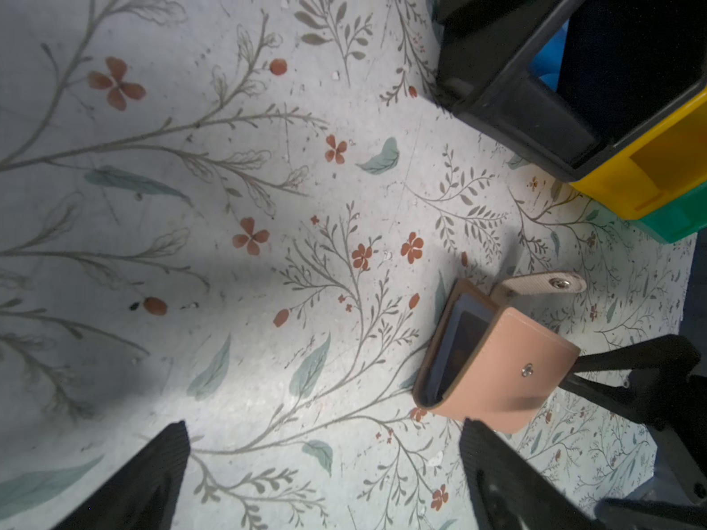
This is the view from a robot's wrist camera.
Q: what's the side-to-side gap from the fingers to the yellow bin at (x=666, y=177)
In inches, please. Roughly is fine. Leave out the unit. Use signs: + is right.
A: +10
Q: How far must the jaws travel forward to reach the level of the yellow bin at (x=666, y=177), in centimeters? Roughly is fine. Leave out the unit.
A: 17
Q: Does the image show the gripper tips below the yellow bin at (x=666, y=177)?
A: yes
